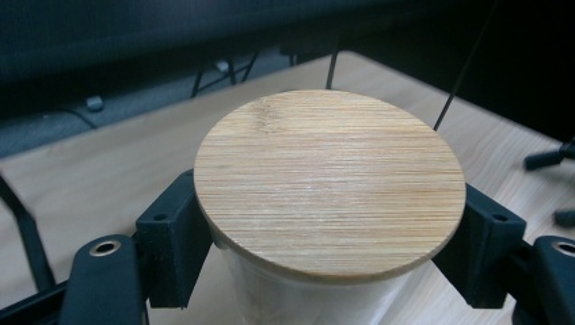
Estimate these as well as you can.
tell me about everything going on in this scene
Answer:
a clear container with a round, light wooden lid sits between two dark gripper fingers. under it is a pale wood-look surface with some black cables or thin rods around. the background is dark and a bit blurry.
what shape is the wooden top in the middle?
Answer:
it's round, though it looks like an oval from this angle.
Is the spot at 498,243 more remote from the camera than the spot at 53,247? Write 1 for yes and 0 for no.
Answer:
0
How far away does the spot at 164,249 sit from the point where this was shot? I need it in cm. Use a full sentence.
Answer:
The distance from the camera to the spot at 164,249 is 6.9 cm.
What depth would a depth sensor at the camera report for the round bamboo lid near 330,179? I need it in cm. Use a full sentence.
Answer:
The round bamboo lid near 330,179 lies at roughly 7.4 cm from the camera.
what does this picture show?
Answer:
it shows a clear container with a wooden lid between the black fingers of a gripper, over a light wood-look surface.
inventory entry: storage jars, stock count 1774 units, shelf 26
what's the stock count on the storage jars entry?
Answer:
the stock count is 1774 units.
